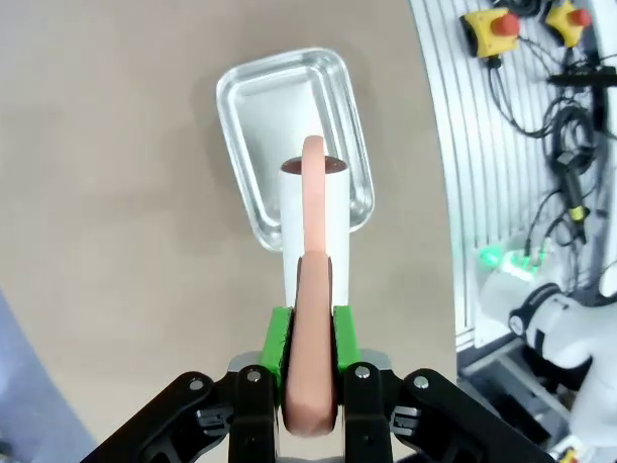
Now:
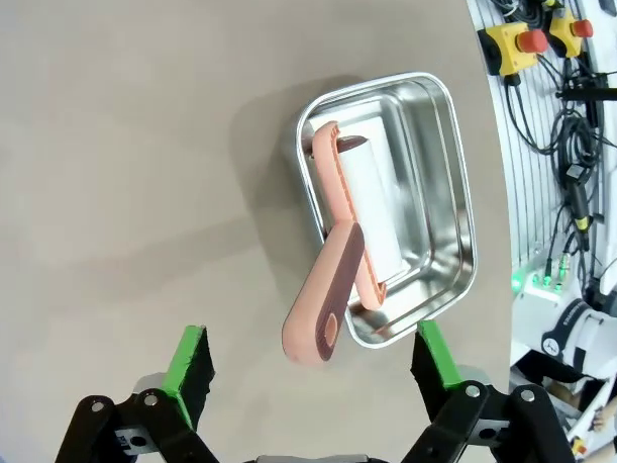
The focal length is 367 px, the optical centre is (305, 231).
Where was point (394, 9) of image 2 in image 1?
[327, 2]
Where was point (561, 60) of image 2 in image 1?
[562, 49]
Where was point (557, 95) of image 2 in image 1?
[548, 81]
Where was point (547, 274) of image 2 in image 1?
[526, 255]
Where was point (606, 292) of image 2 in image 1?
[606, 294]
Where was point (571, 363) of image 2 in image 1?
[533, 345]
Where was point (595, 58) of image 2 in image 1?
[603, 50]
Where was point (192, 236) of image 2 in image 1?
[163, 160]
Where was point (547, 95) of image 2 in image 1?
[541, 81]
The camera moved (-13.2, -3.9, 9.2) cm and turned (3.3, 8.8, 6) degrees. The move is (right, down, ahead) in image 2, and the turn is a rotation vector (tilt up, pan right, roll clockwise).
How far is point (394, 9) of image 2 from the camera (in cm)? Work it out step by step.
Match in image 1: (327, 2)
Lens distortion: too large to triangulate
Estimated depth ≈ 27.1 cm
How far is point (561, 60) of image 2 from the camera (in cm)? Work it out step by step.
Match in image 1: (562, 49)
Lens distortion: too large to triangulate
Estimated depth ≈ 58.9 cm
